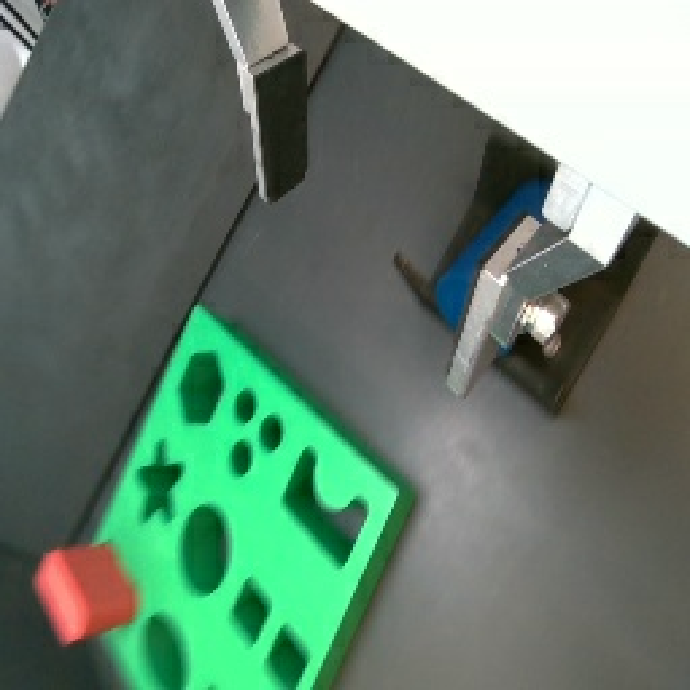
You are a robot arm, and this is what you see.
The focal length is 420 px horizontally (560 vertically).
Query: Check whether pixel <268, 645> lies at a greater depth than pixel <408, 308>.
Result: No.
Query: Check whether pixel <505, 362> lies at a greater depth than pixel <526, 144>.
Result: No.
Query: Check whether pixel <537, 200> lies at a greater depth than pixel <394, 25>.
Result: Yes.
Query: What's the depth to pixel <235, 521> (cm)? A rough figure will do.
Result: 33 centimeters.
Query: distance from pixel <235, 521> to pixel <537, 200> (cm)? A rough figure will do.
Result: 28 centimeters.
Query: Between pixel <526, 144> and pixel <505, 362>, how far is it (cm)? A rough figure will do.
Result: 16 centimeters.
